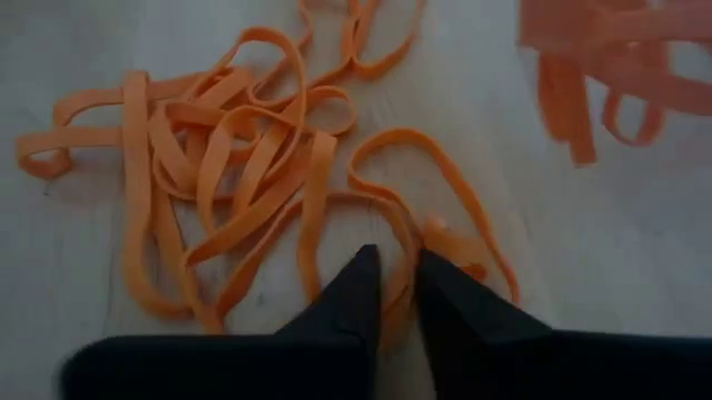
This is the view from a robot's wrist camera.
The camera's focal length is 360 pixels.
The depth of the surface at column 172, row 293 is 3.9 inches.
The distance between the lens and the surface at column 363, row 41 is 5.9 inches.
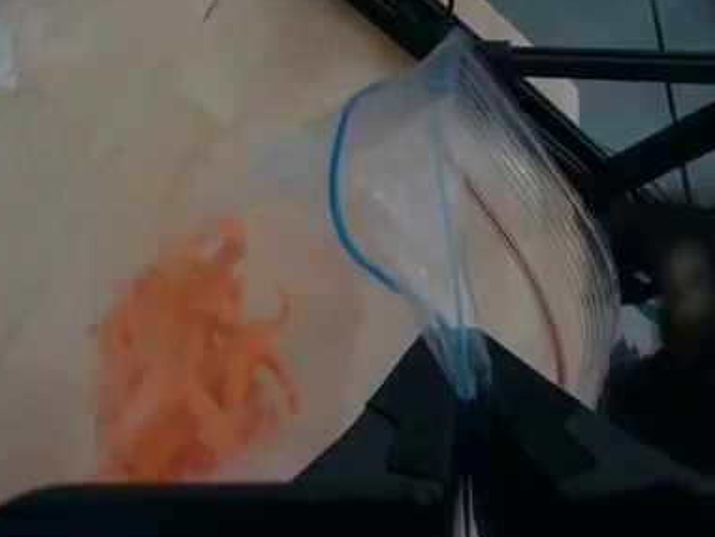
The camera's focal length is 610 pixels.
The depth of the surface at column 631, row 129 is 111.7 inches.
The distance between the lens and the surface at column 320, row 189 is 16.7 inches.
